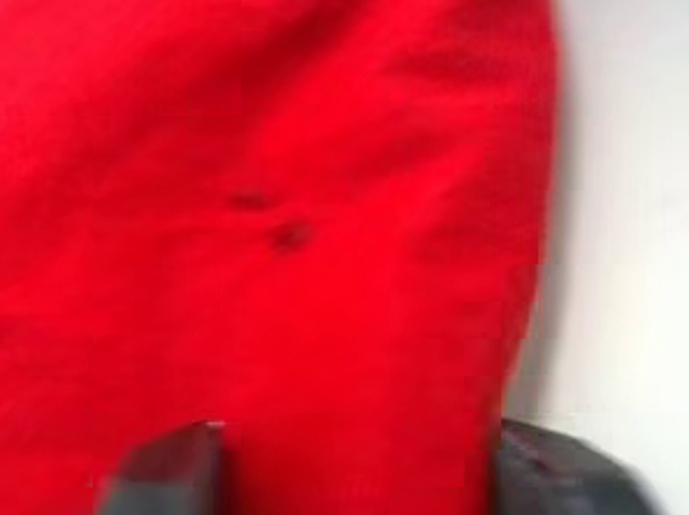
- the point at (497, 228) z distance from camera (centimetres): 10.8
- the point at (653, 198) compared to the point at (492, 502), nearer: point at (492, 502)
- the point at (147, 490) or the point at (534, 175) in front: point at (147, 490)
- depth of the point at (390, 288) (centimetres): 10.2
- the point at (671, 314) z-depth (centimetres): 11.0
